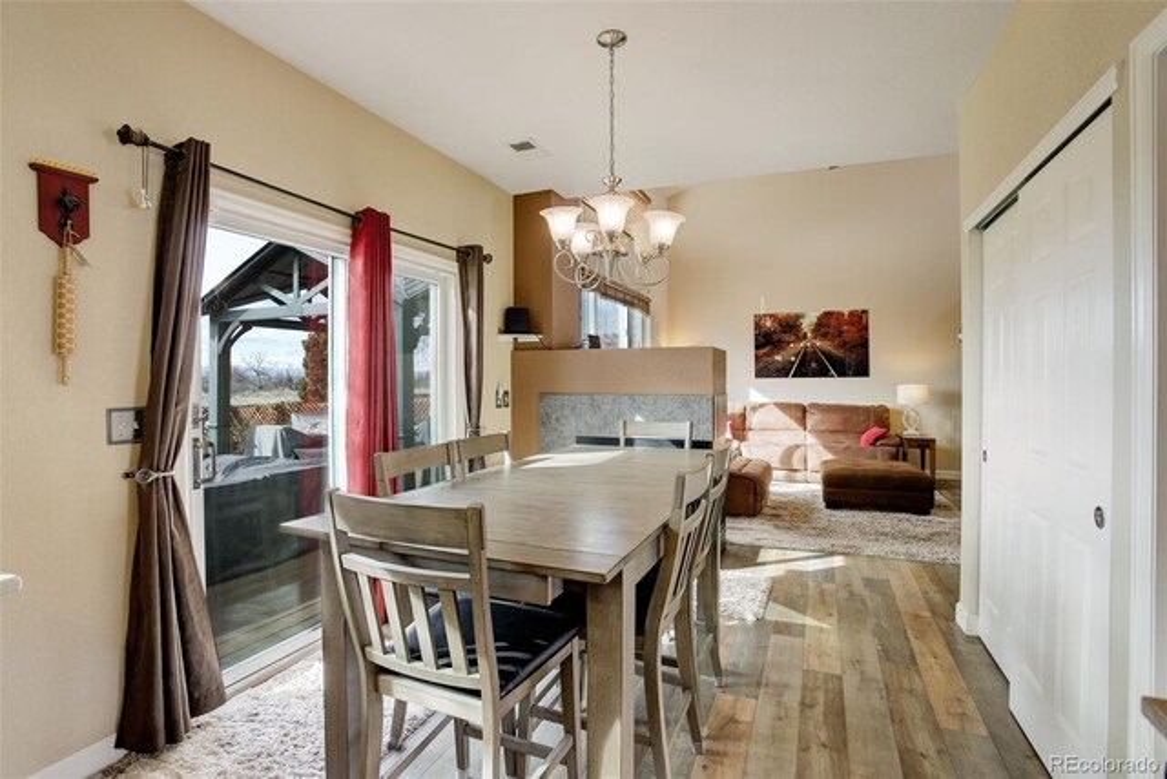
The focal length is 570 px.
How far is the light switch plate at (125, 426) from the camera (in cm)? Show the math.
Edges: (105, 425), (144, 425)
Real span ≈ 13.2 cm
Apparent span = 144 − 105 = 39 px
Depth = focal length × real span / apparent span = 570 × 13.2 / 39 = 192.9 cm
